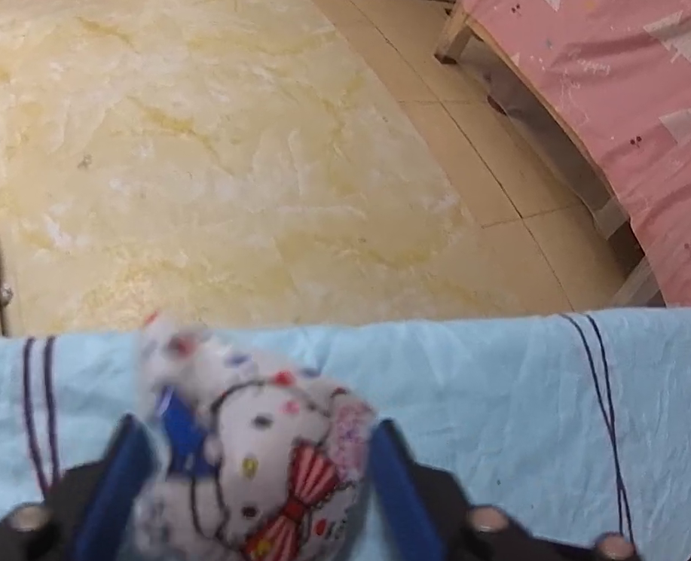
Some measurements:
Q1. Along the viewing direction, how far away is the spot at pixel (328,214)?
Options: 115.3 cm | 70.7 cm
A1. 115.3 cm

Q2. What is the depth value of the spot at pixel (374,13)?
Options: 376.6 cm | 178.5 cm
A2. 178.5 cm

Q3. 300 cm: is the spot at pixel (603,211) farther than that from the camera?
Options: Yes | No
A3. No

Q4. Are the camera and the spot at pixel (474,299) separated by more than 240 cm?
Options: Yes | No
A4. No

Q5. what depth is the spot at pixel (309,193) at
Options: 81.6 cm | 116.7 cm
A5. 116.7 cm

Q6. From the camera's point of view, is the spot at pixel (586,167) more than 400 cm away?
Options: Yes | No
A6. No

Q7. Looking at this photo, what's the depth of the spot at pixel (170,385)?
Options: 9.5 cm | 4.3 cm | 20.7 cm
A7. 9.5 cm

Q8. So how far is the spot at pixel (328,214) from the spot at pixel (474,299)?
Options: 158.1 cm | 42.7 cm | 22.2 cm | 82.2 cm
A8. 42.7 cm

